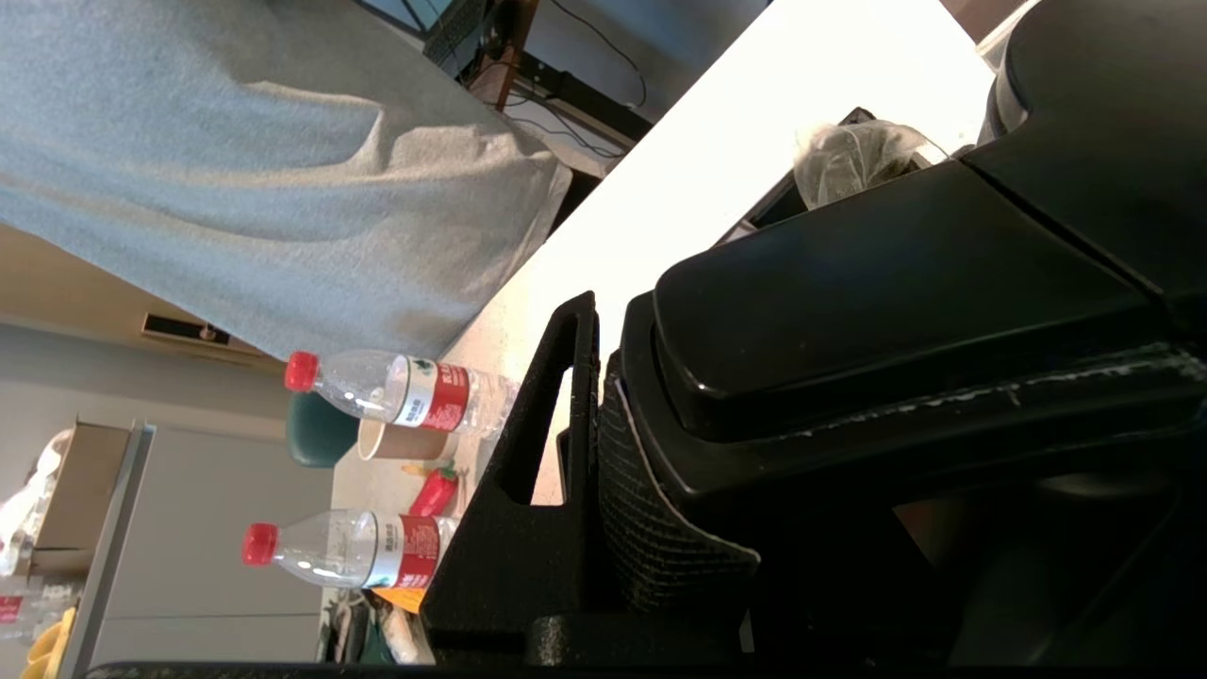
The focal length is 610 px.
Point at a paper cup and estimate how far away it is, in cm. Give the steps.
Pixel: (388, 441)
Endpoints: (358, 439), (456, 444)
Size in pixels = √((456 − 358)² + (444 − 439)²) = 98 px
True size ≈ 11.1 cm
Depth = focal length × true size / size in pixels = 610 × 11.1 / 98 = 69.1 cm
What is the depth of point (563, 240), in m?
0.606
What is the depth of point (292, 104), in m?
0.568
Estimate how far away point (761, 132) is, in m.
0.422
